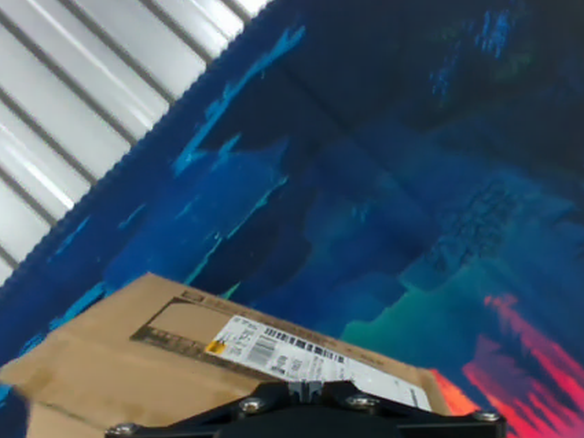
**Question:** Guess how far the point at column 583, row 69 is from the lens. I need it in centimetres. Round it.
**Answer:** 45cm

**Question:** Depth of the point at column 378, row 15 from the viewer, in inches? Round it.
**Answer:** 18in

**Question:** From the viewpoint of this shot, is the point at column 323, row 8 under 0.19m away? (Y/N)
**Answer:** N

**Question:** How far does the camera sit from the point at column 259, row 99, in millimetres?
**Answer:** 454mm

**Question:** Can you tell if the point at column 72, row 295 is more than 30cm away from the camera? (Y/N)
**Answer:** Y

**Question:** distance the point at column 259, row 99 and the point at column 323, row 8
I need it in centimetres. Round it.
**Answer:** 8cm

